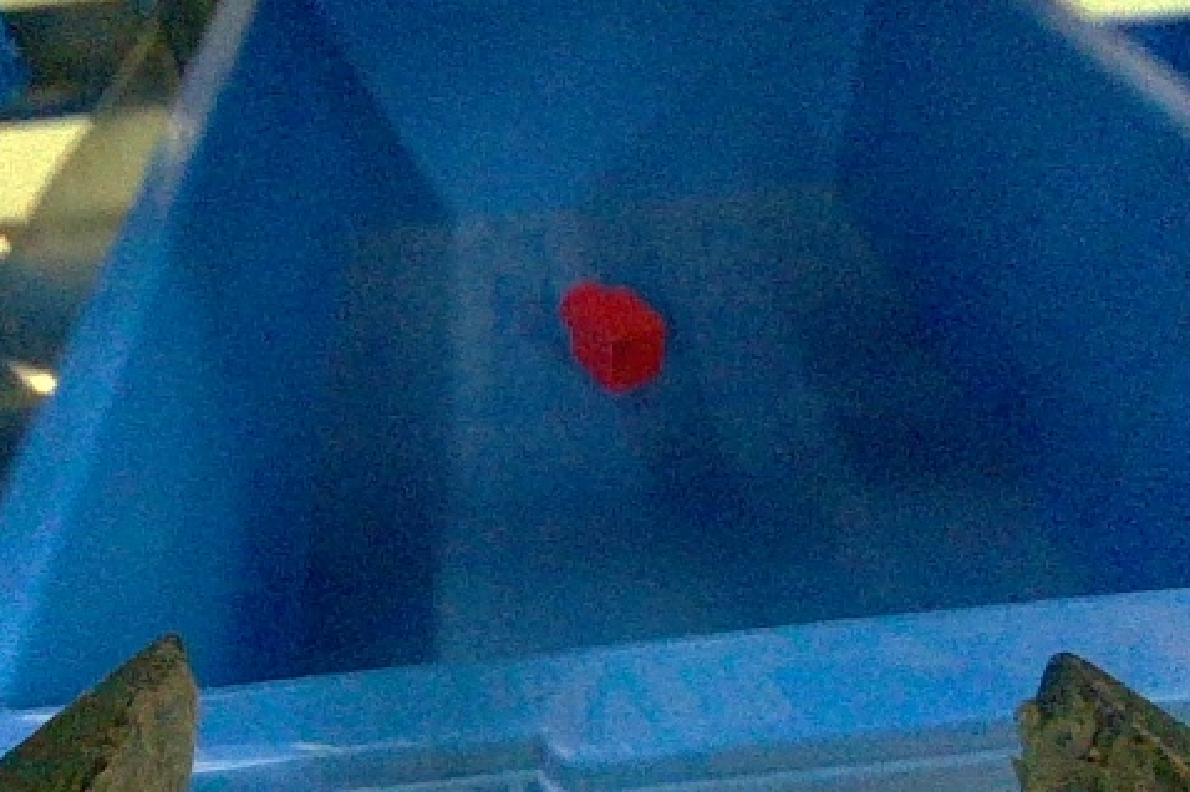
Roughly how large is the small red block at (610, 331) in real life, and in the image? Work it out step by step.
True size ≈ 6.4 cm
Endpoints: (570, 291), (654, 375)
Apparent size = √((654 − 570)² + (375 − 291)²) = 119 px
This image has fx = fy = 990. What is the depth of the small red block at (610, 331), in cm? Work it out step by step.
Distance = focal length × true size ÷ apparent size = 990 × 6.4 ÷ 119 = 53.2 cm
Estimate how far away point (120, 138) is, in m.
0.752
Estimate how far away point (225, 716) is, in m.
0.179
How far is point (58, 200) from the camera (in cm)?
63.6
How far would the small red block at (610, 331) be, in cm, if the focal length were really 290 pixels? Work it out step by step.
Distance = focal length × true size ÷ apparent size = 290 × 6.4 ÷ 119 = 15.6 cm
